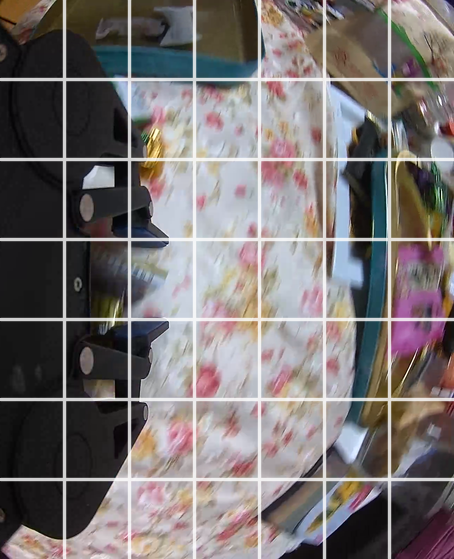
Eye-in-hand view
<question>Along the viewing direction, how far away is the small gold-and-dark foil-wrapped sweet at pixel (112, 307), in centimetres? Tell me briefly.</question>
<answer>14.8 centimeters, roughly.</answer>
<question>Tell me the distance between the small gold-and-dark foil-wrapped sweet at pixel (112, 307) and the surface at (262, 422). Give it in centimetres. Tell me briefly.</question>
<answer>Somewhere around 14.3 centimeters.</answer>
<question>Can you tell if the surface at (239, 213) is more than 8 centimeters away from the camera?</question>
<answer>yes</answer>
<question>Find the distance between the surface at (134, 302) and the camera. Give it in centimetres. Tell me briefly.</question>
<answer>Close to 15.4 centimeters.</answer>
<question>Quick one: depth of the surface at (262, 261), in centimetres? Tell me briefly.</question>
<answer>The depth is 19.0 centimeters.</answer>
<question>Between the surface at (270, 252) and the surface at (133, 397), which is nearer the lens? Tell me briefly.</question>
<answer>It's the surface at (133, 397).</answer>
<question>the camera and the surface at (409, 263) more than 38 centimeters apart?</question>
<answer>no</answer>
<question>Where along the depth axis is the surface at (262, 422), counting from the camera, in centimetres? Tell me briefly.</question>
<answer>Around 18.8 centimeters.</answer>
